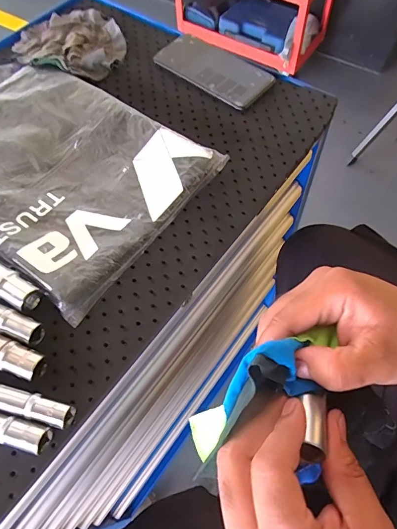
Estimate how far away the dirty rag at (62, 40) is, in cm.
54.9
